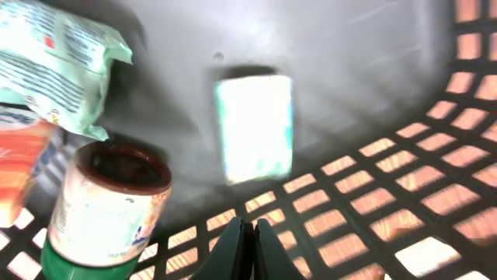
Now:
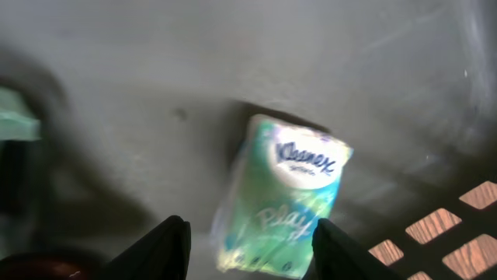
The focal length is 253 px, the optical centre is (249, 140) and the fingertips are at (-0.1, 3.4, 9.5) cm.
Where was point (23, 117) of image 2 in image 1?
[127, 48]
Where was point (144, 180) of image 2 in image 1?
[191, 101]
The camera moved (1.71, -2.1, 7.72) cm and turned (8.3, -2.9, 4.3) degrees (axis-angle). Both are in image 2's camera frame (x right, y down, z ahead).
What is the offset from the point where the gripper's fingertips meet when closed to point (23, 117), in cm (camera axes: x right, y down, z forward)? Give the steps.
Match in image 1: (127, 48)
Lens distortion: small
Corrected for the turn = (127, 48) rotated by (-8.3, 2.9, -4.3) degrees = (142, 97)
Shift in x = 142 − 23 = 119 px
Pixels from centre = 142 − 249 = -107 px
Depth = (focal length × move right − pixels from centre × move ahead) ÷ shift = (253 × 1.71 − (-107) × 7.72) ÷ 119 = (432.63 − (-826.04)) ÷ 119 = 1258.67 ÷ 119 = 10.6 cm
Right of the camera = (x − centre x) × depth ÷ focal length = (23 − 249) × 10.6 ÷ 253 = -9.5 cm
Down from the camera = (y − centre y) × depth ÷ focal length = (117 − 140) × 10.6 ÷ 253 = -1.0 cm
From the fingertips = (right, down, depth) − fingertips = (-9.5, -1.0, 10.6) − (-0.1, 3.4, 9.5) = (-9.4, -4.4, 1.1) cm
Would closing now pinch that exact spot? no
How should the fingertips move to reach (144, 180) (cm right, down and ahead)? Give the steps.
Match in image 1: (191, 101)
Lens distortion: small
Corrected for the turn = (191, 101) rotated by (-8.3, 2.9, -4.3) degrees = (204, 142)
Shift in x = 204 − 144 = 60 px
Pixels from centre = 204 − 249 = -45 px
Depth = (focal length × move right − pixels from centre × move ahead) ÷ shift = (253 × 1.71 − (-45) × 7.72) ÷ 60 = (432.63 − (-347.4)) ÷ 60 = 780.03 ÷ 60 = 13.0 cm
Right of the camera = (x − centre x) × depth ÷ focal length = (144 − 249) × 13.0 ÷ 253 = -5.4 cm
Down from the camera = (y − centre y) × depth ÷ focal length = (180 − 140) × 13.0 ÷ 253 = 2.1 cm
From the fingertips = (right, down, depth) − fingertips = (-5.4, 2.1, 13.0) − (-0.1, 3.4, 9.5) = (-5.3, -1.3, 3.5) cm
Would closing now pinch that exact spot? no
